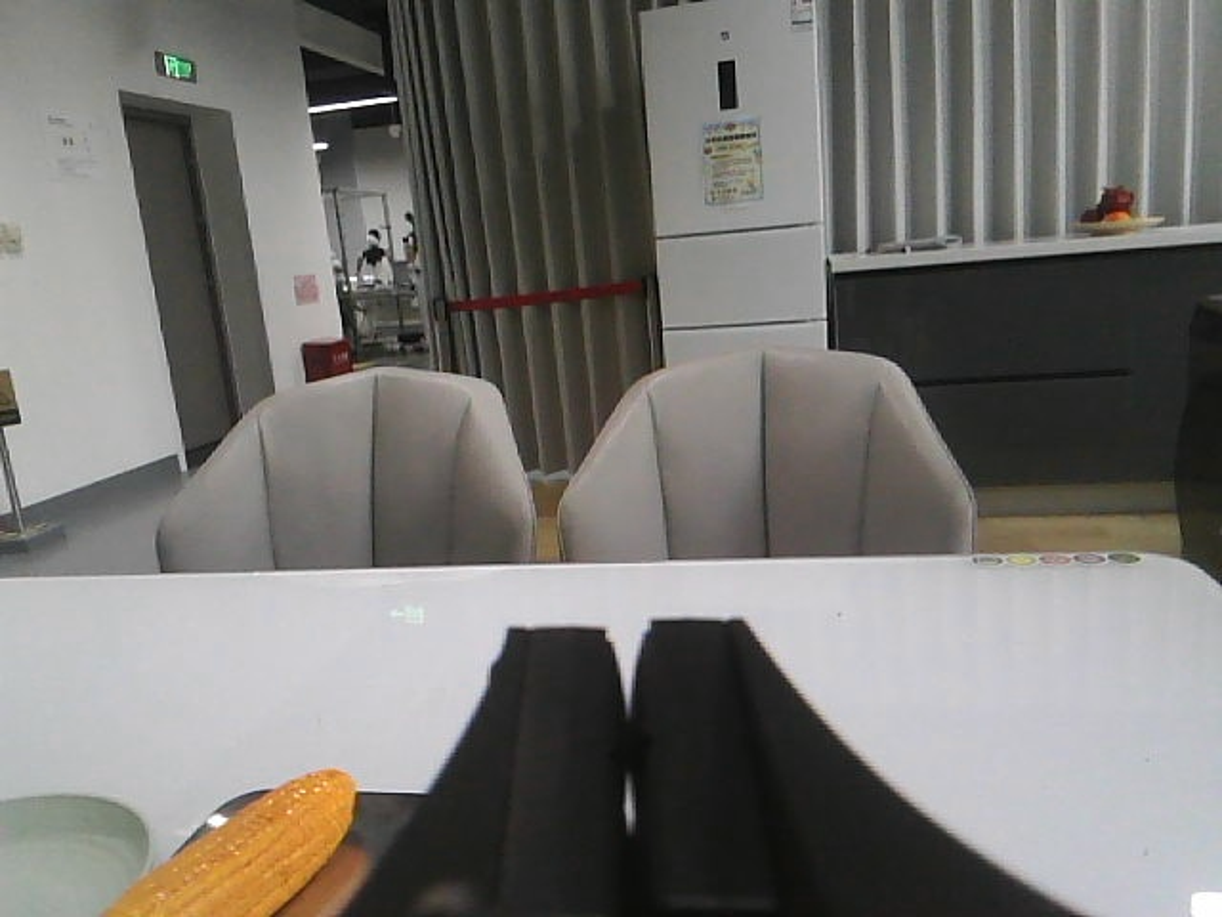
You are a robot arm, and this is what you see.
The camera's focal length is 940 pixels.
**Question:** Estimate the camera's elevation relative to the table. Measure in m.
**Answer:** Approximately 0.310 metres.

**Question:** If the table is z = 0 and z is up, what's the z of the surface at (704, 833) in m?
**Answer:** Approximately 0.260 metres.

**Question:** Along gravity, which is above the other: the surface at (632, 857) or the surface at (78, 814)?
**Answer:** The surface at (632, 857).

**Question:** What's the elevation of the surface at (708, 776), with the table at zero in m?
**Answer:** Approximately 0.261 metres.

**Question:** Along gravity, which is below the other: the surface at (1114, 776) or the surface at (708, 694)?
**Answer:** The surface at (1114, 776).

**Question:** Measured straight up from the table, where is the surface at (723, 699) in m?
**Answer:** Approximately 0.262 metres.

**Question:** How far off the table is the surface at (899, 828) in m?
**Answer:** Approximately 0.262 metres.

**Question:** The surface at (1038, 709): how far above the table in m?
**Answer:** Approximately 0.000 metres.

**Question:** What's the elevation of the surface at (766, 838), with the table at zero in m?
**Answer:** Approximately 0.260 metres.

